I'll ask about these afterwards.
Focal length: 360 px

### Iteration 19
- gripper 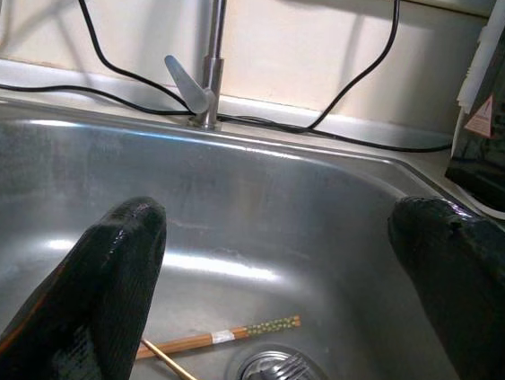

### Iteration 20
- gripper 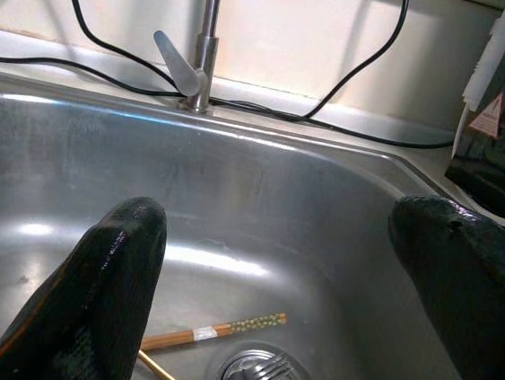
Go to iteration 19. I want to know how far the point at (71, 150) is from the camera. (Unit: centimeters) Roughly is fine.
Approximately 37 centimeters.
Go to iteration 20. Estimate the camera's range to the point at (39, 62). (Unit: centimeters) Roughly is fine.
44 centimeters from the camera.
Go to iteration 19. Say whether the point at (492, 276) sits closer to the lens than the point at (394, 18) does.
Yes.
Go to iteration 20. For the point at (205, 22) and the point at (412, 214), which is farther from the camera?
I think the point at (205, 22).
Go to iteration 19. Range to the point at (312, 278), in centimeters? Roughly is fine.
Looks like 43 centimeters.
